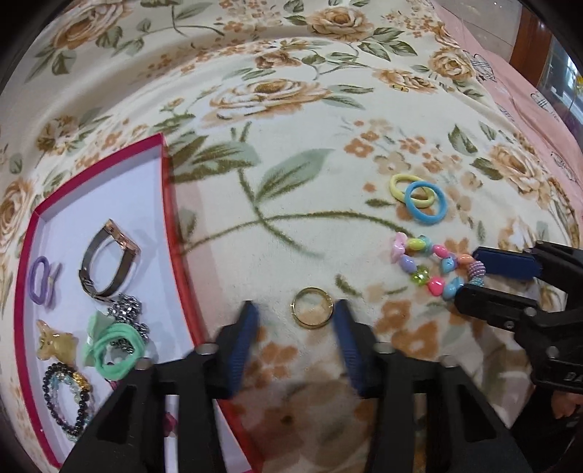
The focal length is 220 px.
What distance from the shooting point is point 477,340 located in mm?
93

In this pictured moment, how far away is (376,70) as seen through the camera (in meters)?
0.30

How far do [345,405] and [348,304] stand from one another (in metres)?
0.06

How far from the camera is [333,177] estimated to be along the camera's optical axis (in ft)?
0.56

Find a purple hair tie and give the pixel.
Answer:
[40, 280]

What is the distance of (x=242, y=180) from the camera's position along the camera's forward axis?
0.17m

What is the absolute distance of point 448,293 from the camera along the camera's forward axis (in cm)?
11.1

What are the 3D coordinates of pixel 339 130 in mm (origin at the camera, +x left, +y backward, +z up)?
(-44, -197, 117)

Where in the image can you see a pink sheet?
[528,91]

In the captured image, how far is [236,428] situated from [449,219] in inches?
7.76

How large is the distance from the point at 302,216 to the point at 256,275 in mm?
51

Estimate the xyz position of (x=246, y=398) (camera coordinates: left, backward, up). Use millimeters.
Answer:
(26, -99, -80)

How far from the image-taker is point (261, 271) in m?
0.13

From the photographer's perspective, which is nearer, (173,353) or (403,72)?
(173,353)

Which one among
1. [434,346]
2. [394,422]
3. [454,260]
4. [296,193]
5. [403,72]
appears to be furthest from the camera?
[403,72]

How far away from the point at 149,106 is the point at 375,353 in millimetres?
399

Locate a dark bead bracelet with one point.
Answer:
(67, 400)

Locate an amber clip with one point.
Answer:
(55, 344)

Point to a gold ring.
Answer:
(312, 307)

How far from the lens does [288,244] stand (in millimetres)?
142

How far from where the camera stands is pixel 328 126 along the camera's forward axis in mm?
199

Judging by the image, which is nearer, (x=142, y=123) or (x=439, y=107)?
(x=142, y=123)

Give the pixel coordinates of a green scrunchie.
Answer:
(113, 349)
